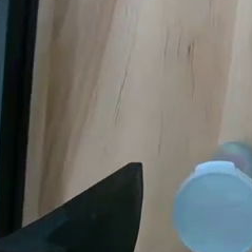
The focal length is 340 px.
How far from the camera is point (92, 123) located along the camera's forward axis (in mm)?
166

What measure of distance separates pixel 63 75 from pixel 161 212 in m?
0.079

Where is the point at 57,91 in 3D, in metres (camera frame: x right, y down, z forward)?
(-0.031, -0.017, 0.170)

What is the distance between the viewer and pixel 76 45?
16.3cm

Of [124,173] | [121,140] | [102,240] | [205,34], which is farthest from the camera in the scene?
[121,140]

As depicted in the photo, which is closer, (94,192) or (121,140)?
(94,192)

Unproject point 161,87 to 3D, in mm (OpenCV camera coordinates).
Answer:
(16, -17, 151)

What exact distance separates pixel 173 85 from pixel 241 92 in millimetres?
30

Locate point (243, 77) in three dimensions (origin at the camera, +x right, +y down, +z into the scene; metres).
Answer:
(0.049, -0.020, 0.136)

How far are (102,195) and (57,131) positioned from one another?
0.310ft

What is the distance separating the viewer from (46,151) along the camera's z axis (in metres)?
0.177

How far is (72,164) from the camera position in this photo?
173mm

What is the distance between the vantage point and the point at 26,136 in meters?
0.176

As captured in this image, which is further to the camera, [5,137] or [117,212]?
[5,137]

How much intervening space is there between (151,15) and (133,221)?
91 mm

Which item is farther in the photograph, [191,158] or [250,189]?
[191,158]

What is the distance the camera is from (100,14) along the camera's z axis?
0.157m

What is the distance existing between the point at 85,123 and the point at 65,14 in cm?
5.1

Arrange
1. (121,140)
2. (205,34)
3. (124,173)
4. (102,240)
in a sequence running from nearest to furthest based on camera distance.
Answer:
(102,240), (124,173), (205,34), (121,140)

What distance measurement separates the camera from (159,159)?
0.510 feet

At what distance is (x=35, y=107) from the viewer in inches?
6.91

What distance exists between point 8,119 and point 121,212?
0.325 ft

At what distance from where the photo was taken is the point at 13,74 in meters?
0.164
